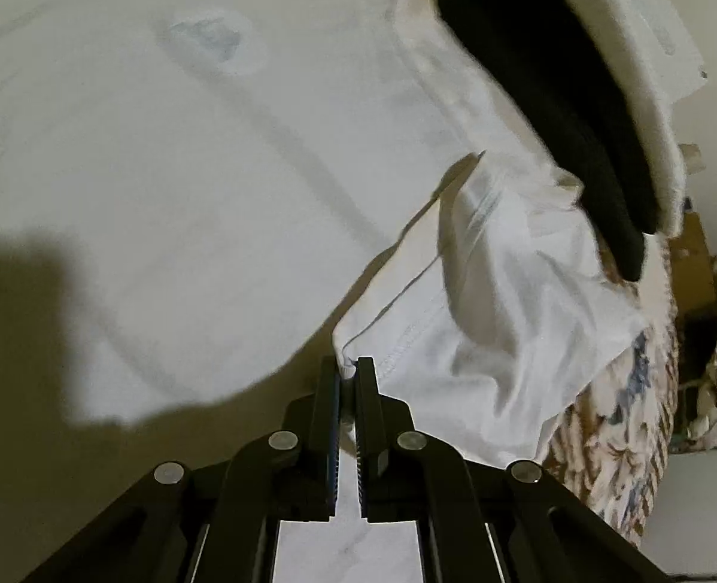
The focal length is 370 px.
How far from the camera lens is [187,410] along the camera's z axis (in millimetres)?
110

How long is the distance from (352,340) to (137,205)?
3.78 inches

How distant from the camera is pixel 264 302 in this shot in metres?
0.132

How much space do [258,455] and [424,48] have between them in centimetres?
27.0

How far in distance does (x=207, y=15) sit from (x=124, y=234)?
125 millimetres

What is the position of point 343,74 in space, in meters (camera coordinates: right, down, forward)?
(-0.007, -0.118, 0.176)

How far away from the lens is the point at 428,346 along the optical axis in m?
0.164

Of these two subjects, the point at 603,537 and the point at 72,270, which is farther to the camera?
the point at 72,270

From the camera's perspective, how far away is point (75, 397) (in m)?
0.090

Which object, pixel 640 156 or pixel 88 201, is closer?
pixel 88 201

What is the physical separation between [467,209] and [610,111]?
8.53 inches

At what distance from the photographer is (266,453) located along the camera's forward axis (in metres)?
0.076

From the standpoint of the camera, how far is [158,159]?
11.7cm

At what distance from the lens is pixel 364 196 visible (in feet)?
0.547

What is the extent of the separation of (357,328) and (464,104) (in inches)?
7.27

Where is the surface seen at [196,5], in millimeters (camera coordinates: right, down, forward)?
(-83, -147, 134)

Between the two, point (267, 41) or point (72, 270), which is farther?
point (267, 41)

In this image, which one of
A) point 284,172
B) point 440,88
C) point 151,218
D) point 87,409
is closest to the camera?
point 87,409

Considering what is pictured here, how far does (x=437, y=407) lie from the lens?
157 mm

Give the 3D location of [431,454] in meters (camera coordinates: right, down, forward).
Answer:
(0.017, 0.037, 0.078)

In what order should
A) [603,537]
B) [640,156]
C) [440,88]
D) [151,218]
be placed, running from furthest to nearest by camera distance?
[640,156], [440,88], [151,218], [603,537]

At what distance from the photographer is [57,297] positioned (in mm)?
92

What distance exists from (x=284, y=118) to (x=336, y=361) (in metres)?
0.107
